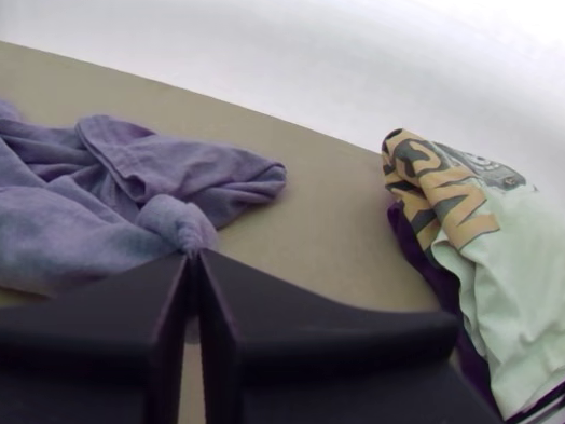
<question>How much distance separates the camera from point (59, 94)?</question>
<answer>14.9 in</answer>
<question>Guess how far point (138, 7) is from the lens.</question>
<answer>17.6 in</answer>
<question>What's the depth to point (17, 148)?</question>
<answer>10.0 in</answer>
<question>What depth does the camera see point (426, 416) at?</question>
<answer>1.5 in</answer>
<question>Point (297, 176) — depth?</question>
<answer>15.4 in</answer>
